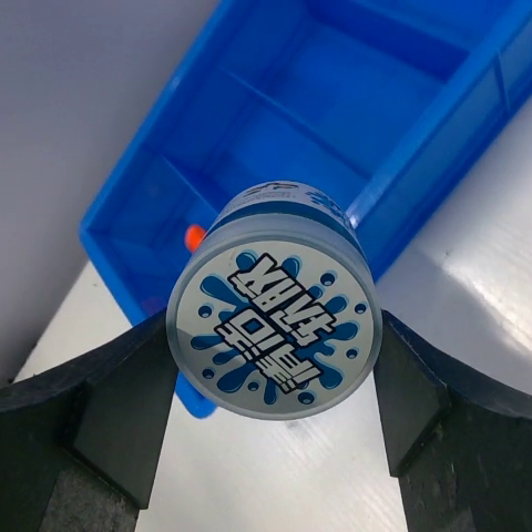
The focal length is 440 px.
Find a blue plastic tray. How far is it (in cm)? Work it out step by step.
Pixel: (367, 100)
Endpoints: (205, 26), (431, 213)
Size in the image = sqrt((431 - 205)^2 + (213 - 26)^2) = 293 px
Real size: about 19.9 cm
Distance = focal length * real size / size in the image = 440 * 19.9 / 293 = 29.9 cm
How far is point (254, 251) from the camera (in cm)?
11.4
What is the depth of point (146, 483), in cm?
11.2
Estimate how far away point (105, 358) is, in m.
0.097
